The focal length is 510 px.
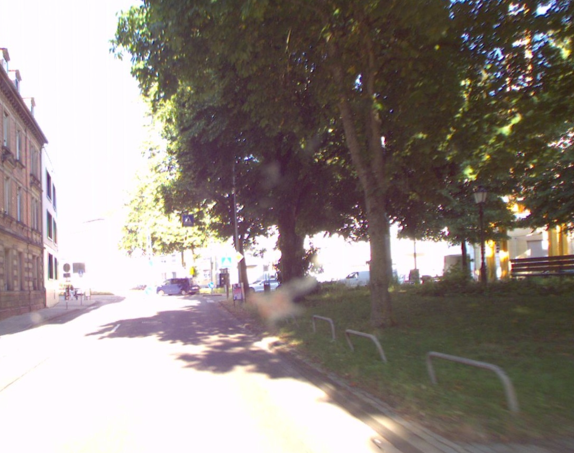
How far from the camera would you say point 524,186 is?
1378 inches

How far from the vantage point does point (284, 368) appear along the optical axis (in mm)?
9019

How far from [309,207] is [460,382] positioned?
1721 centimetres

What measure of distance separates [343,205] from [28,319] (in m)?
14.7

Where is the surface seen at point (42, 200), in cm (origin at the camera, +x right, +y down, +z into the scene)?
(-1644, -190, 3199)

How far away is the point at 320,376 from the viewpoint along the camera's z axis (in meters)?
7.72

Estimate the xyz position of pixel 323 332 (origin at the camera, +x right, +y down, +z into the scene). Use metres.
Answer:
(0.72, 2.44, 12.40)

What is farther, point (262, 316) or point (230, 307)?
point (230, 307)

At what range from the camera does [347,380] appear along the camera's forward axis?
24.0 feet

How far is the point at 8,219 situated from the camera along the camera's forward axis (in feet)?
76.5

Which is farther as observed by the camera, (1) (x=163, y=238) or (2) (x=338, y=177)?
(1) (x=163, y=238)

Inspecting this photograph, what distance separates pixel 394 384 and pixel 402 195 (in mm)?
12457

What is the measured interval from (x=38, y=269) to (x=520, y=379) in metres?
30.3

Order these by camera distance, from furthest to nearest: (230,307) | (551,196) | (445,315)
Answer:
(551,196)
(230,307)
(445,315)

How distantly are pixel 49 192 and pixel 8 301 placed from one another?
16.4 metres

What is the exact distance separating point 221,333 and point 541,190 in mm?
23063

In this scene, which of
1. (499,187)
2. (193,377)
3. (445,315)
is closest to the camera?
(193,377)

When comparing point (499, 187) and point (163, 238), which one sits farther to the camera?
point (163, 238)

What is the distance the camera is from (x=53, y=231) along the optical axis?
1475 inches

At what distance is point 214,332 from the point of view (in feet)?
50.3

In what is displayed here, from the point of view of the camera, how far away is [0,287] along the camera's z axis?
2144 cm

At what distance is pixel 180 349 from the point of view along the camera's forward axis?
11.2m

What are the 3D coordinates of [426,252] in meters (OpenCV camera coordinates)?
(14.65, 3.23, 64.37)
